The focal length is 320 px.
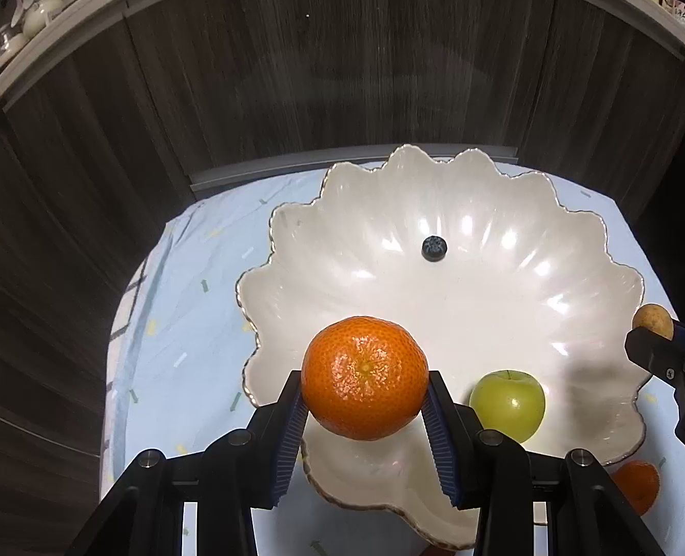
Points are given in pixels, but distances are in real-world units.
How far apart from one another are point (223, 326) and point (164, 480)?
0.20 metres

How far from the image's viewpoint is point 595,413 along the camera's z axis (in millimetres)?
144

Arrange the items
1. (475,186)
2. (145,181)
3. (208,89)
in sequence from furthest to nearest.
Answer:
1. (145,181)
2. (208,89)
3. (475,186)

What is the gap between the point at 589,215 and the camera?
0.20 metres

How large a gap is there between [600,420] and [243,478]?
0.21m

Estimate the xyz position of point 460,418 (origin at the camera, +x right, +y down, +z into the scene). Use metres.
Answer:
(0.033, 0.040, 0.078)

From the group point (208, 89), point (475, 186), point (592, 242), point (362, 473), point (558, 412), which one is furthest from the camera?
point (208, 89)

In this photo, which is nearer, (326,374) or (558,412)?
(326,374)

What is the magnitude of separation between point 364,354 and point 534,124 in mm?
537

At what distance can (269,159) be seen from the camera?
18.93 inches

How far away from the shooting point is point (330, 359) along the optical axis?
0.319 ft

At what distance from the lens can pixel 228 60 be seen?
0.34 m

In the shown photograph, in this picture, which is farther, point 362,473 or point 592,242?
point 592,242

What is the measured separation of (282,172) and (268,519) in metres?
0.47

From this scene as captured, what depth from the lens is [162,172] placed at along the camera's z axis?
47.0cm

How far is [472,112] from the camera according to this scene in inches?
16.48

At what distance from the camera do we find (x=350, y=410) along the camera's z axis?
8.9 centimetres

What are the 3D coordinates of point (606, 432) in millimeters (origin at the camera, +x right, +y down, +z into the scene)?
(161, 93, 125)

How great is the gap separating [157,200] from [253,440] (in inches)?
23.11

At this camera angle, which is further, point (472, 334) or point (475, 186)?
point (475, 186)

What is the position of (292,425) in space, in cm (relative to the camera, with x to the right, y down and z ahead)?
(-1.5, 4.3, 8.5)

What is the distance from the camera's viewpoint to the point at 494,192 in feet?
0.82

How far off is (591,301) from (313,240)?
0.753ft
